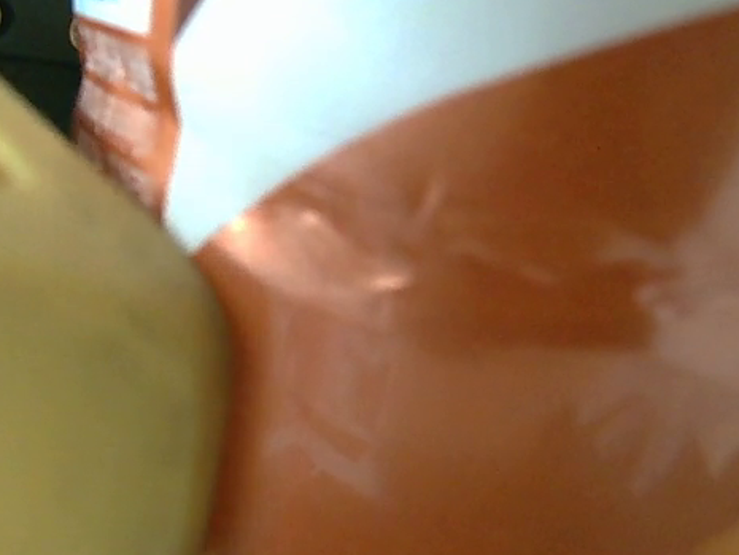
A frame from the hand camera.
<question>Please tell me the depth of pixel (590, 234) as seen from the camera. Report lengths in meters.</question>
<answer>0.049 m</answer>
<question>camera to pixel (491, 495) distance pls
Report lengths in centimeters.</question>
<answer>5.3 cm</answer>
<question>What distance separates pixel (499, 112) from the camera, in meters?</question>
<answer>0.047 m</answer>
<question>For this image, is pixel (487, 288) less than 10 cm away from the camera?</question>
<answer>yes</answer>
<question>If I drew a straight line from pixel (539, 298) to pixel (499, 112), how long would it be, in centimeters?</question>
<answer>1.5 cm</answer>
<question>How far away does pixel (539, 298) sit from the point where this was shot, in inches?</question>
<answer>1.9 in</answer>
